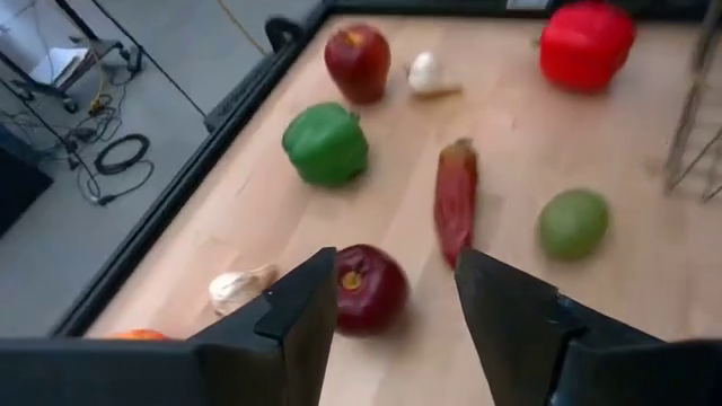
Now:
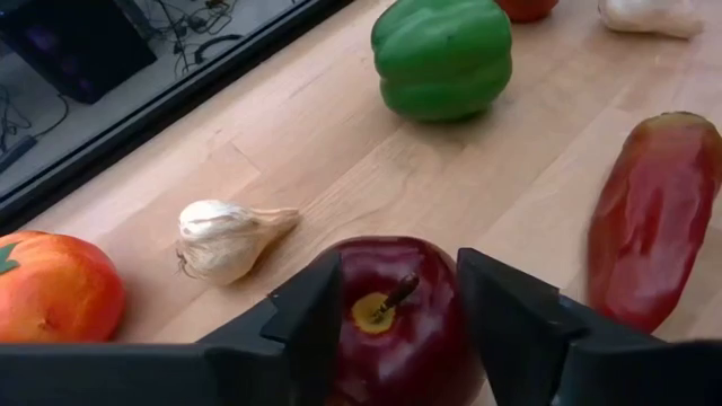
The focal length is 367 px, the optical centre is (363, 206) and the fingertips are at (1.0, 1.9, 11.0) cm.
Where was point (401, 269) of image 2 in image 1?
[356, 259]
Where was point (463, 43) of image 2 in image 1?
[335, 140]
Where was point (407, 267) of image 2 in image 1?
[358, 257]
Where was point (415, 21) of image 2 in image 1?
[306, 136]
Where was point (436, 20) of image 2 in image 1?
[317, 133]
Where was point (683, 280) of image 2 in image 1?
[470, 227]
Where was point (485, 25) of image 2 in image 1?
[344, 128]
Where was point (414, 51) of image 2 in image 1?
[311, 151]
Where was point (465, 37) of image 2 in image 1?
[335, 137]
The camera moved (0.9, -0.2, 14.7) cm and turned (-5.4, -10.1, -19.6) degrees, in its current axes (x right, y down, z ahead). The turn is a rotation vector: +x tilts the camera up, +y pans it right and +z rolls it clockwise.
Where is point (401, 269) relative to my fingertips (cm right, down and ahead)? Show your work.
Match in image 1: (356, 259)
Lens distortion: small
Without the rotation = (356, 259) rotated by (5.4, 10.1, 19.6) degrees = (408, 231)
Parallax in y = 231 - 269 = -38 px
Pixels from centre = 231 - 206 = 25 px
Depth = (focal length * move down - pixels from centre * move ahead) / parallax = (367 * (-0.2) - 25 * 14.7) / (-38) = (-73.4 - 367.5) / (-38) = -440.9 / (-38) = 11.6 cm
Right of the camera = (x - centre x) * depth / focal length = (401 - 363) * 11.6 / 367 = 1.2 cm
Down from the camera = (y - centre y) * depth / focal length = (269 - 206) * 11.6 / 367 = 2.0 cm
From the fingertips = (right, down, depth) - fingertips = (1.2, 2.0, 11.6) - (1.0, 1.9, 11.0) = (0.2, 0.1, 0.6) cm
Would closing now pinch that exact spot? maybe
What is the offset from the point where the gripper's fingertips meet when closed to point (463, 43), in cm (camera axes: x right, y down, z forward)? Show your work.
Match in image 1: (335, 140)
Lens distortion: small
Without the rotation = (335, 140) rotated by (5.4, 10.1, 19.6) degrees = (429, 109)
Parallax in y = 109 - 43 = 66 px
Pixels from centre = 109 - 206 = -97 px
Depth = (focal length * move down - pixels from centre * move ahead) / parallax = (367 * (-0.2) - (-97) * 14.7) / 66 = (-73.4 - (-1425.9)) / 66 = 1352.5 / 66 = 20.5 cm
Right of the camera = (x - centre x) * depth / focal length = (463 - 363) * 20.5 / 367 = 5.6 cm
Down from the camera = (y - centre y) * depth / focal length = (43 - 206) * 20.5 / 367 = -9.1 cm
From the fingertips = (right, down, depth) - fingertips = (5.6, -9.1, 20.5) - (1.0, 1.9, 11.0) = (4.6, -11.0, 9.5) cm
Would closing now pinch that exact spot? no
